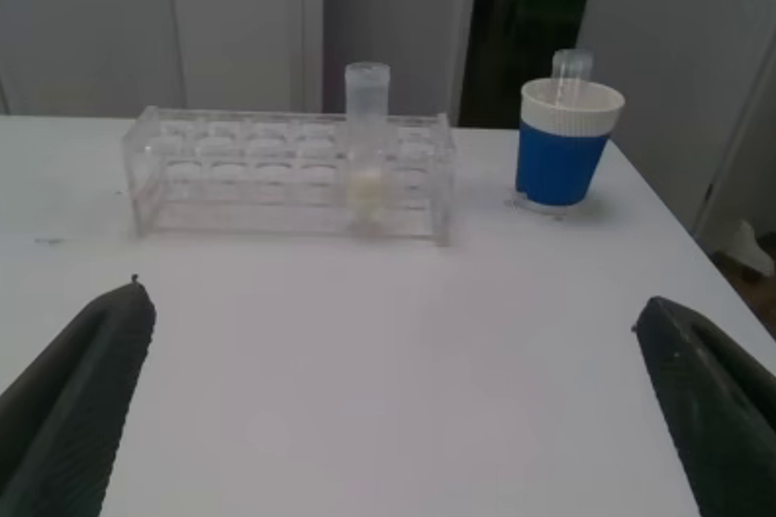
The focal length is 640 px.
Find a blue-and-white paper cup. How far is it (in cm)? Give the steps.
Location: (567, 130)
Opposite edges: (520, 142), (602, 147)
Apparent size = √((602 - 520)² + (147 - 142)²) = 82 px
Actual size ≈ 6.3 cm
Depth = focal length · actual size / apparent size = 640 · 6.3 / 82 = 49.2 cm
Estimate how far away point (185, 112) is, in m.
0.503
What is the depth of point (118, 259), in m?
0.462
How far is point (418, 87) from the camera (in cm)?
122.9
